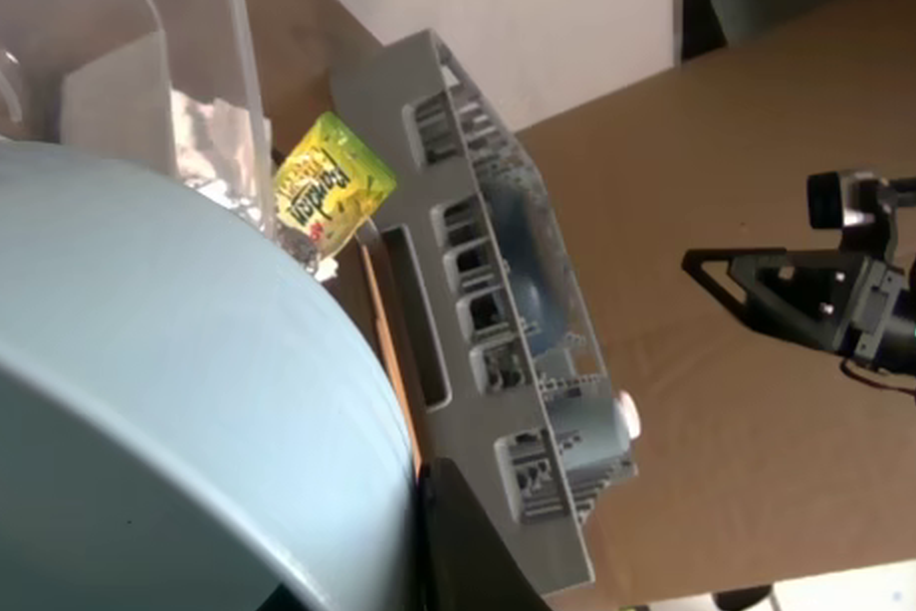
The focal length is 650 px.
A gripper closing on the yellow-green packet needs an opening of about 54 mm.
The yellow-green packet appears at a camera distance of 353 mm.
